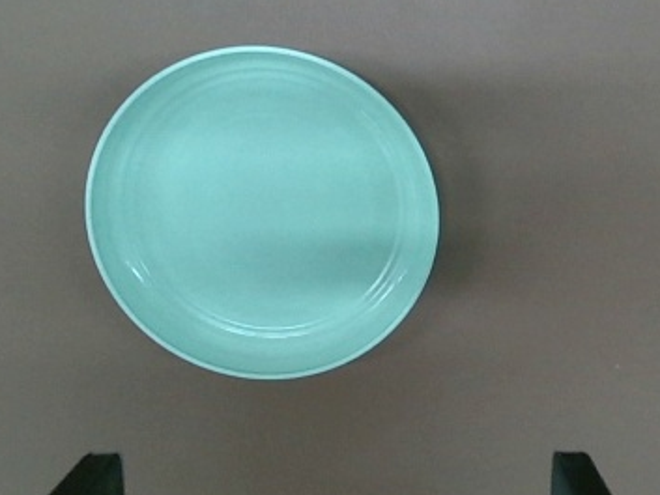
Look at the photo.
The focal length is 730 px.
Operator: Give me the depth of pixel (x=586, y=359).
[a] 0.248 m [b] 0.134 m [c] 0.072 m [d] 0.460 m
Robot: d
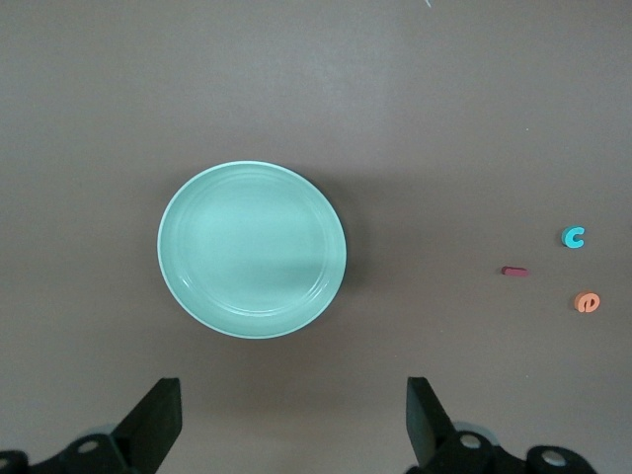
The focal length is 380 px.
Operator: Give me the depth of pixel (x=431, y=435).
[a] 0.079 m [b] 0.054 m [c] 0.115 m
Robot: c
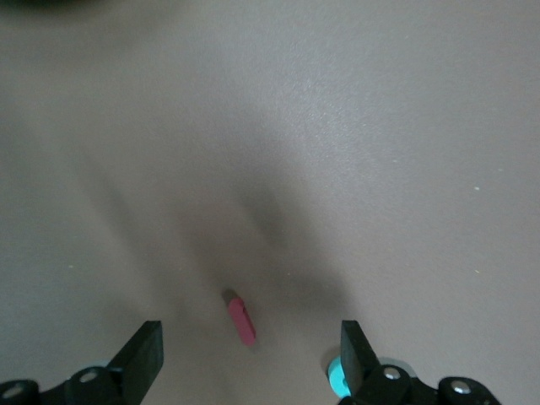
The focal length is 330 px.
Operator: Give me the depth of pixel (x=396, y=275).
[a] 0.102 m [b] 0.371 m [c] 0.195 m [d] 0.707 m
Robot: c
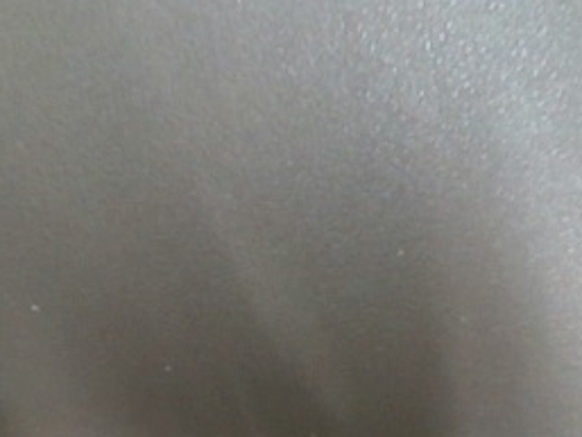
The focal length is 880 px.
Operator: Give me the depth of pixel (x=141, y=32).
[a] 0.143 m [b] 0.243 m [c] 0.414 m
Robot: a
